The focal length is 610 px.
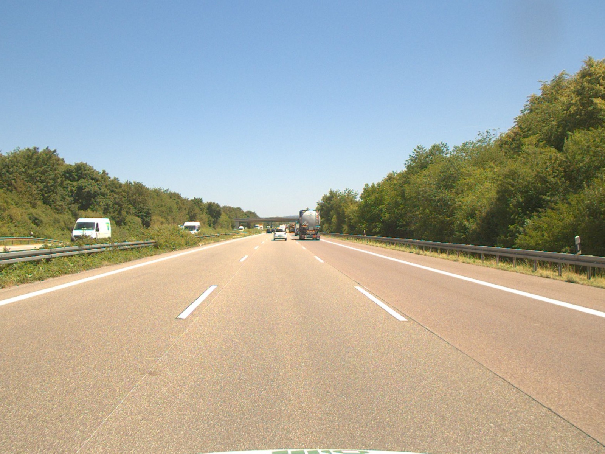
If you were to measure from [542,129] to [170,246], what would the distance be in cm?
3042

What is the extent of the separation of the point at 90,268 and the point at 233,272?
577 cm

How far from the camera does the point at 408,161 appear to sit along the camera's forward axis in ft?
262

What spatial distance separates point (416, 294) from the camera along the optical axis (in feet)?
47.3

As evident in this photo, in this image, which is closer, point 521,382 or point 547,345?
point 521,382

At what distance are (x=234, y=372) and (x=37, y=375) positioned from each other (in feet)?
6.69

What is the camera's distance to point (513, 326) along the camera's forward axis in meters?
9.72

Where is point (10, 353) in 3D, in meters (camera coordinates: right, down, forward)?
(-3.54, 1.46, 7.32)

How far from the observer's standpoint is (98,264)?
23576 millimetres

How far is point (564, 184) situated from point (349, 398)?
3359cm

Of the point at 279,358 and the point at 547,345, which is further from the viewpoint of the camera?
the point at 547,345

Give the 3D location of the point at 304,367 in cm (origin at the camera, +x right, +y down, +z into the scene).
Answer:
(2, 148, 675)

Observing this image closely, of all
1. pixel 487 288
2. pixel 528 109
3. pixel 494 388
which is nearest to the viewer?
pixel 494 388

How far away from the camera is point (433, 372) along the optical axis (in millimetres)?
6662

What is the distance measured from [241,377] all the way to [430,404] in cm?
198

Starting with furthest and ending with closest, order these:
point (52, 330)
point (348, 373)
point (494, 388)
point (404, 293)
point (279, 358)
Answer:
1. point (404, 293)
2. point (52, 330)
3. point (279, 358)
4. point (348, 373)
5. point (494, 388)

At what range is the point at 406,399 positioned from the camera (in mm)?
5513

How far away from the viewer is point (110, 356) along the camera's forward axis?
7144 millimetres

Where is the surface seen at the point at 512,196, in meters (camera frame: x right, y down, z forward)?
(12.93, -1.77, 37.90)

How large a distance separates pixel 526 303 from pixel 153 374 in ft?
29.4

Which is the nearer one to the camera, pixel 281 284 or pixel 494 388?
pixel 494 388

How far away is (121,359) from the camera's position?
7.04m

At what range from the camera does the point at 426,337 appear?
28.7 feet
